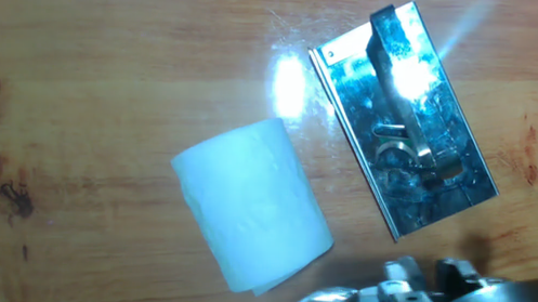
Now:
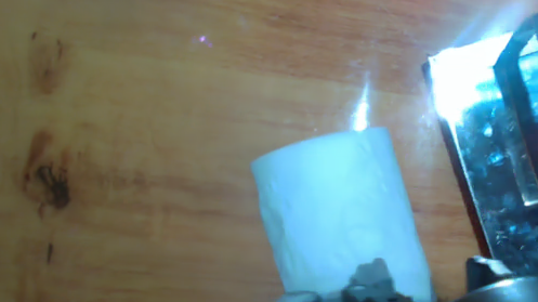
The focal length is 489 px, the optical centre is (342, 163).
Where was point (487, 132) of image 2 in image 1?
[368, 104]
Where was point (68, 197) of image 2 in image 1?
[32, 206]
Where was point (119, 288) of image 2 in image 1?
[88, 273]
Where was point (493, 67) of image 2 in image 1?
[365, 50]
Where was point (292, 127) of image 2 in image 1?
[209, 122]
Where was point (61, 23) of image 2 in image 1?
out of view
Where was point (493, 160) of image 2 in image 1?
[375, 127]
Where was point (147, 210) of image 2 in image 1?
[99, 207]
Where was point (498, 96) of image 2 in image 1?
[373, 74]
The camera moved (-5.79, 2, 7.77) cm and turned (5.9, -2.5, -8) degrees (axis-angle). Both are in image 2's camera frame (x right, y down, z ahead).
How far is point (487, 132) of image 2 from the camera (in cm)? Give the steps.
In image 1: (368, 104)
Lens distortion: small
Without the rotation = (368, 104) rotated by (-5.9, 2.5, 8) degrees = (394, 160)
Shift in x = 394 - 487 = -93 px
Pixels from centre = 394 - 342 = 52 px
Depth = (focal length × move right - pixels from centre × move ahead) / shift = (489 × (-5.79) - 52 × 7.77) / (-93) = (-2831.31 - 404.04) / (-93) = -3235.35 / (-93) = 34.8 cm
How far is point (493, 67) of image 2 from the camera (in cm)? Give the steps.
In image 1: (365, 50)
Lens distortion: small
Without the rotation = (365, 50) rotated by (-5.9, 2.5, 8) degrees = (398, 107)
Shift in x = 398 - 493 = -95 px
Pixels from centre = 398 - 342 = 56 px
Depth = (focal length × move right - pixels from centre × move ahead) / shift = (489 × (-5.79) - 56 × 7.77) / (-95) = (-2831.31 - 435.12) / (-95) = -3266.43 / (-95) = 34.4 cm
